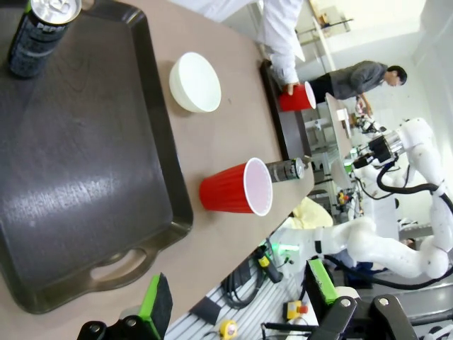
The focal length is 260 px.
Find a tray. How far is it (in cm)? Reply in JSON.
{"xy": [93, 190], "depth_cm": 28.4}
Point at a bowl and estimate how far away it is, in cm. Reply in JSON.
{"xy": [195, 90], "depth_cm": 41.4}
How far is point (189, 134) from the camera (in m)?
0.457
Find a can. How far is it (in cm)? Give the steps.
Pixel: (285, 170)
Edges: (284, 161), (288, 180)
Apparent size = sqrt((288 - 284)^2 + (180 - 161)^2) = 19 px
Physical size ≈ 4.7 cm
Depth = focal length * physical size / apparent size = 260 * 4.7 / 19 = 64.3 cm
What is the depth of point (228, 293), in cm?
69.3
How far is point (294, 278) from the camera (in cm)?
113.1
